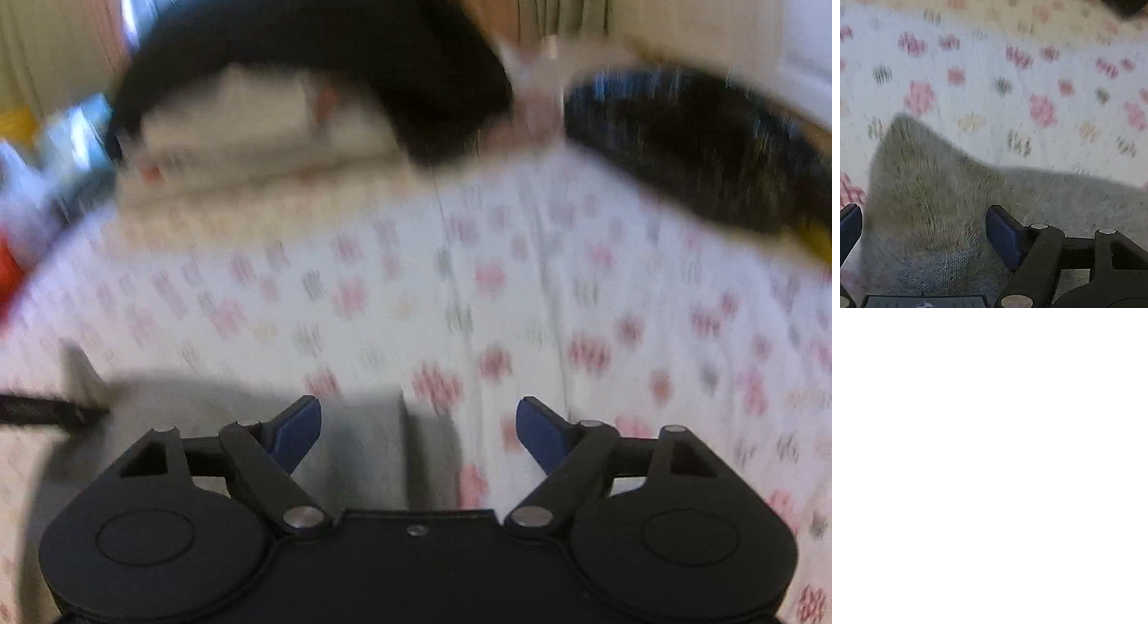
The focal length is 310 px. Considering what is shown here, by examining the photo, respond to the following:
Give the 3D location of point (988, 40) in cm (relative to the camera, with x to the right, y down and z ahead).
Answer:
(-0.2, -12.0, 31.3)

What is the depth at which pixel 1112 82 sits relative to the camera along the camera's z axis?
1.049ft

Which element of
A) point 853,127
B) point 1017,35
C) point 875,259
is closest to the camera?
point 875,259

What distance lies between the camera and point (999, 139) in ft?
0.81

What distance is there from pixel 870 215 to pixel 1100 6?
437mm

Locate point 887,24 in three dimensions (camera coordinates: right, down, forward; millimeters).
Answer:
(-110, -140, 295)

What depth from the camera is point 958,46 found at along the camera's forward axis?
0.30m

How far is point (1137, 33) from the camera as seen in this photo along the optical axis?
403 mm

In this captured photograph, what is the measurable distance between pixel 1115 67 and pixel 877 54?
26.7 cm

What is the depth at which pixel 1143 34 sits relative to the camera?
1.340 ft

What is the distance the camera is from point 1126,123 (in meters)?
0.29

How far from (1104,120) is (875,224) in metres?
0.23

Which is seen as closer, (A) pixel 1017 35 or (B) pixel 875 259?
(B) pixel 875 259

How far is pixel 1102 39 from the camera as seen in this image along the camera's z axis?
364 mm

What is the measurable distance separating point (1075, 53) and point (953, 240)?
10.40 inches

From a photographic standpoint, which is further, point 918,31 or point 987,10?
point 987,10

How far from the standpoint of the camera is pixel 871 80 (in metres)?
0.25

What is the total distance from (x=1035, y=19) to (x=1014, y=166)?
213 mm

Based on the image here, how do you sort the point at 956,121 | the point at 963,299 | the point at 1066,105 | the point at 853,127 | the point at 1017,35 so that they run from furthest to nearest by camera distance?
the point at 1017,35 → the point at 1066,105 → the point at 956,121 → the point at 853,127 → the point at 963,299

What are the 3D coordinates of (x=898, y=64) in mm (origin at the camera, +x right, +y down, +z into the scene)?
(-87, -83, 267)

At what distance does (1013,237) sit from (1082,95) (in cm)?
22.0

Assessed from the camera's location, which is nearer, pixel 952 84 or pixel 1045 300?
pixel 1045 300

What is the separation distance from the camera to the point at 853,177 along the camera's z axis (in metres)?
0.18
